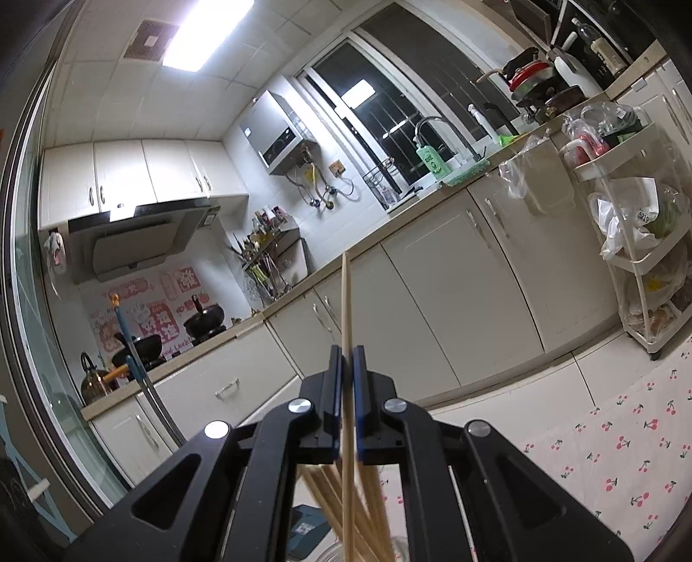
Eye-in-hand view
distance camera to the surface at 270,78:
148.9 cm
viewer distance to the surface at 148,365:
93.5 cm
farther one between the surface at 199,313 and the surface at 557,326:
The surface at 199,313
